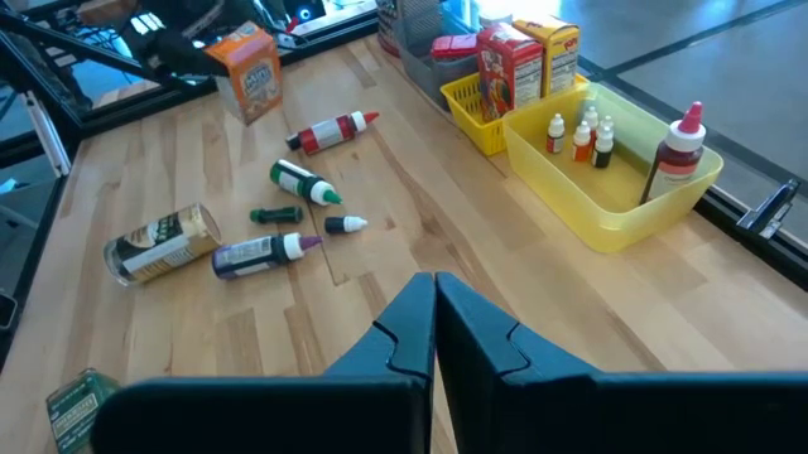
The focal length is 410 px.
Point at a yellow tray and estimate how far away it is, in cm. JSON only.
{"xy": [594, 212], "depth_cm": 35.6}
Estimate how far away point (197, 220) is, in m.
0.462
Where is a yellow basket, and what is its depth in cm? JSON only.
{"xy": [461, 92], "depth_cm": 54.3}
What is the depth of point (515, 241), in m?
0.421
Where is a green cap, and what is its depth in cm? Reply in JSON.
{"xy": [332, 197], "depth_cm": 49.1}
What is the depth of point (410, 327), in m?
0.073
